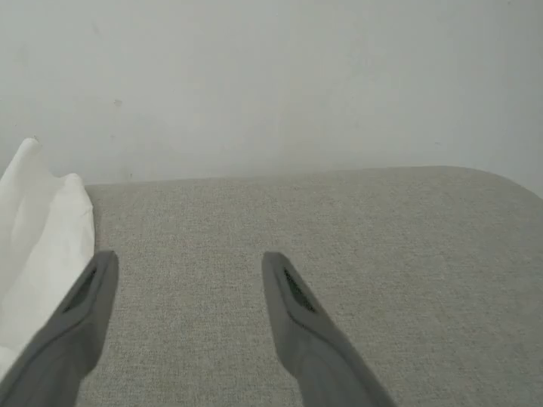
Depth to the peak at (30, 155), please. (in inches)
12.2 inches
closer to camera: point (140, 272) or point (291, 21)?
point (140, 272)
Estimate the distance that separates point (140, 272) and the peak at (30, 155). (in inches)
6.7 inches
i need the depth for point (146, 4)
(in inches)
15.4 inches
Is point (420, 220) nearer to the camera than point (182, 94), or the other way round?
point (420, 220)
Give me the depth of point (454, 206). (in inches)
14.5 inches
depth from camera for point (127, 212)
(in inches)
12.7 inches
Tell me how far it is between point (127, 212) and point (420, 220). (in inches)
10.0 inches
